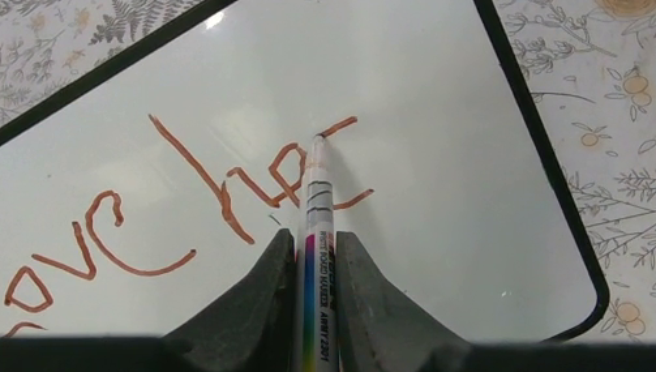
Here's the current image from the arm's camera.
Is the spot at (260,299) at a shallower depth than the spot at (13,132)?
yes
Camera distance of the spot at (25,268)?
23.0 cm
The spot at (597,294) is how far from the spot at (13,132)?
24.3 cm
